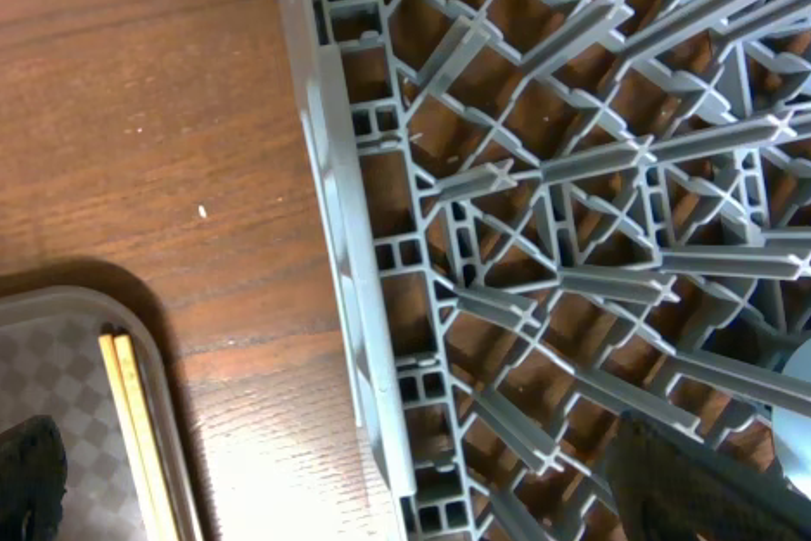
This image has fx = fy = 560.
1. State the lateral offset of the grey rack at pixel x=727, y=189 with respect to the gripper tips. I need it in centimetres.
Looks like 19.8cm right.
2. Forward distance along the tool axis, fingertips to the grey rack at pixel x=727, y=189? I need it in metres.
Approximately 0.193m.
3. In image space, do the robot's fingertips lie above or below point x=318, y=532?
The robot's fingertips appear above point x=318, y=532 in the photo.
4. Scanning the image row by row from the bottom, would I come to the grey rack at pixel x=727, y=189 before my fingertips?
No.
